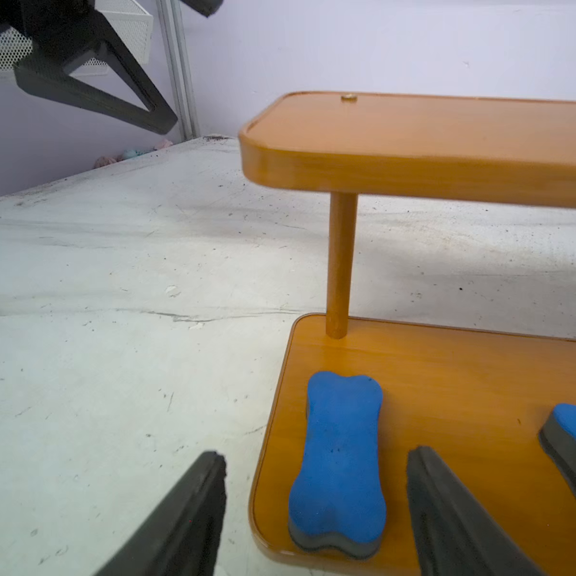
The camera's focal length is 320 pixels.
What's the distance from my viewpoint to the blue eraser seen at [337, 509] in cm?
approx. 12.4 cm
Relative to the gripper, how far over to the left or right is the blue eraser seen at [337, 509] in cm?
0.8 cm right
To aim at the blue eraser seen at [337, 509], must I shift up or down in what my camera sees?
down
